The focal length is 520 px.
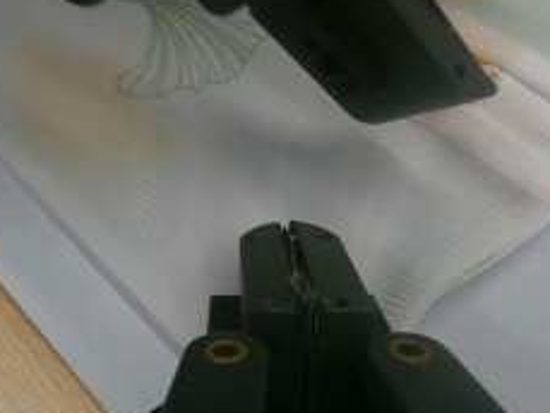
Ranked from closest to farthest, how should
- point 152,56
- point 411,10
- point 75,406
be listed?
point 411,10 < point 75,406 < point 152,56

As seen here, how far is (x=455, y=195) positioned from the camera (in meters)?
0.118

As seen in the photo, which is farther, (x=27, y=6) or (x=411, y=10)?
(x=27, y=6)

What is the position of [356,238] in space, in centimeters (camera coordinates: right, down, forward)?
(1.8, 0.7, 11.6)

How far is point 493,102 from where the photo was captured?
12.3 centimetres

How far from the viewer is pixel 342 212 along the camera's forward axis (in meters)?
0.118

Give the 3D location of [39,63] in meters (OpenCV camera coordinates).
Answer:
(-0.064, -0.038, 0.139)

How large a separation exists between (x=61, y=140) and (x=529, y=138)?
11.1 centimetres

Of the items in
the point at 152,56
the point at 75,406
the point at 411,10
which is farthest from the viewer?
the point at 152,56

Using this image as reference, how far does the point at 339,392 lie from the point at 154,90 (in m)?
0.093

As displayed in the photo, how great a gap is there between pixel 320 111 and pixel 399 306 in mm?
50

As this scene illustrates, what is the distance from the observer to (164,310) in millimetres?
113

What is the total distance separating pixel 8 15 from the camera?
14.6 centimetres

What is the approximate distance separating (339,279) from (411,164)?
0.179ft

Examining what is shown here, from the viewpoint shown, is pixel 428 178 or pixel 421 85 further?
pixel 428 178

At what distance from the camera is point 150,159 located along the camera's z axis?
127 millimetres

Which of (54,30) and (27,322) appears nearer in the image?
(27,322)

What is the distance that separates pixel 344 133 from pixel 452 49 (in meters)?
0.034

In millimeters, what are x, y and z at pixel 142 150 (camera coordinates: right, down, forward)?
(-33, -14, 128)

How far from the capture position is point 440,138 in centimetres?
12.3

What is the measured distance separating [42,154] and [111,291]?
0.041 metres

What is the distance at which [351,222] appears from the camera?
0.385 feet

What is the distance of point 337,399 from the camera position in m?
0.069
